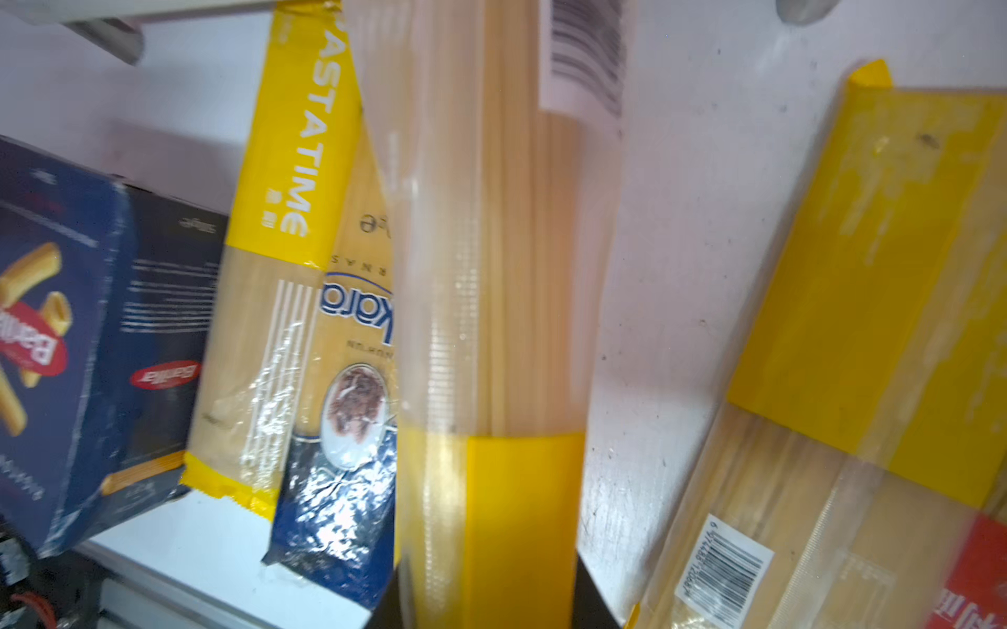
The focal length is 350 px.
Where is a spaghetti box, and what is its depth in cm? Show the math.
Pixel: (110, 254)
Edge pixels: (113, 176), (113, 524)
Span in the image = 524 - 176 = 348 px
True span ≈ 19.3 cm
Depth = focal length · true span / span in the image = 350 · 19.3 / 348 = 19.4 cm
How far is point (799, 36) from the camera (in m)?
0.170
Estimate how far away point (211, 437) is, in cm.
22.1
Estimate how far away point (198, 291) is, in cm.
22.2
